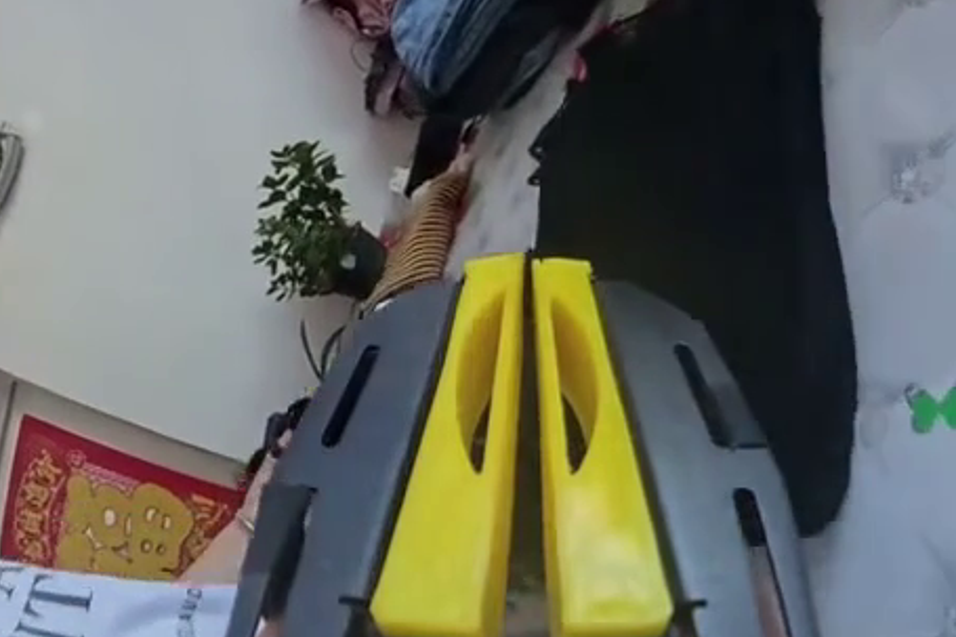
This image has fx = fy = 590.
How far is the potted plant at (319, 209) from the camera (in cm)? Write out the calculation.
Actual size ≈ 42.0 cm
Edges: (317, 294), (321, 147)
Apparent size = √((321 − 317)² + (294 − 147)²) = 147 px
Distance from the camera = focal length × actual size / apparent size = 590 × 42.0 / 147 = 168.6 cm
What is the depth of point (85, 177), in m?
1.782
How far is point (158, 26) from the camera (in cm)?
182.4
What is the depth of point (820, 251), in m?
0.359
